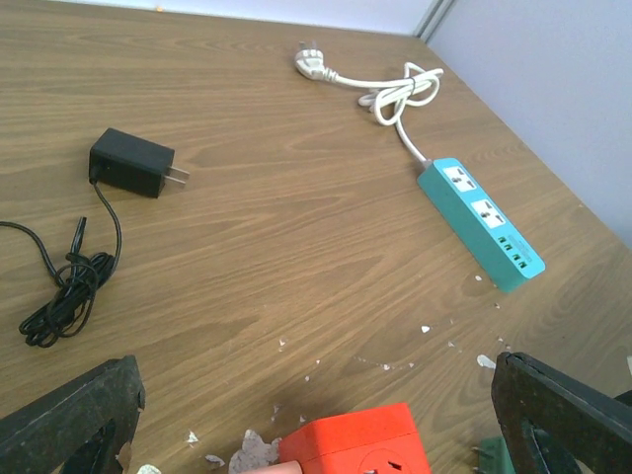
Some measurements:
From the lens, the point at (522, 201) is about 52.5 cm away.
Measured from the camera, the point at (165, 357) is 22.9 cm away.
Measured from the camera, the point at (404, 320) is 32.0 cm away.
Comparing the point at (30, 276) and the point at (430, 354), the smaller distance from the camera belongs to the point at (30, 276).
The distance from the camera to the point at (79, 228) is 24.6 cm.
